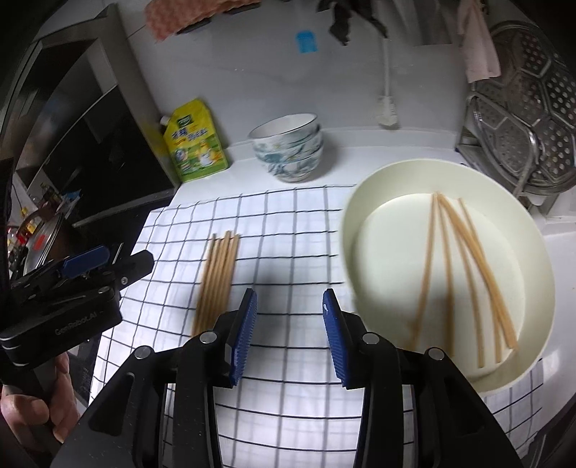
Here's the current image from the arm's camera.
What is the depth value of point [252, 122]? 40.8 cm.
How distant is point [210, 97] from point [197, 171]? 17.3 cm.
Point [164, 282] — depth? 30.6 cm.
